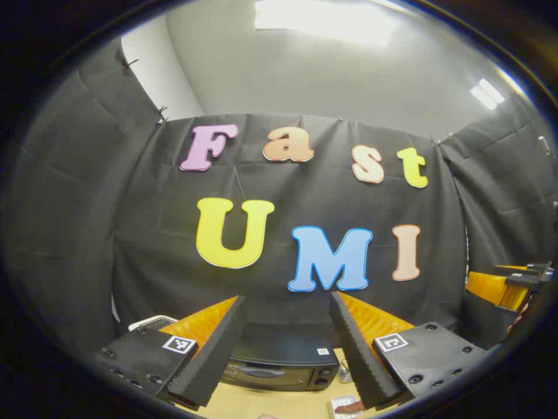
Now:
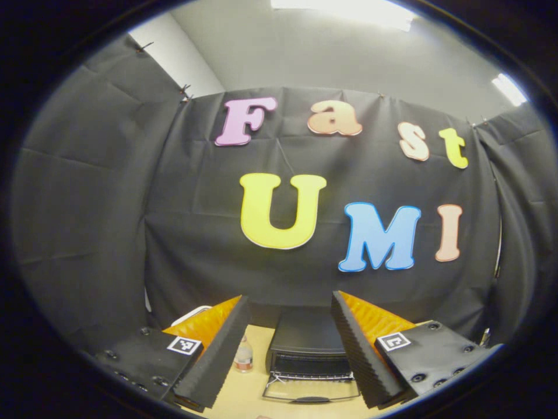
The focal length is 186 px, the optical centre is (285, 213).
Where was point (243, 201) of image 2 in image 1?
[199, 223]
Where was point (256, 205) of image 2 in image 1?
[210, 227]
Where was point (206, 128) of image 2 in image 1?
[173, 152]
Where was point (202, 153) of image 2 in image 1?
[168, 176]
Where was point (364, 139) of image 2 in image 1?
[316, 164]
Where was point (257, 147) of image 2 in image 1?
[216, 173]
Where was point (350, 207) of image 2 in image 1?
[298, 231]
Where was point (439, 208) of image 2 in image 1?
[394, 229]
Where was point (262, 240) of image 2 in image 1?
[214, 260]
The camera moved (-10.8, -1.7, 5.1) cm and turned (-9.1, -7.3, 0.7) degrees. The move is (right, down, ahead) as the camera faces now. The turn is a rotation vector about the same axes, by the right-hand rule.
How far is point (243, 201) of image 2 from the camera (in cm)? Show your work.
Same point in image 1: (199, 223)
Lens distortion: too large to triangulate
Depth ≈ 74.9 cm
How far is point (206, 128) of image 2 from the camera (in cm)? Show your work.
Same point in image 1: (173, 152)
Lens distortion: too large to triangulate
Depth ≈ 81.2 cm
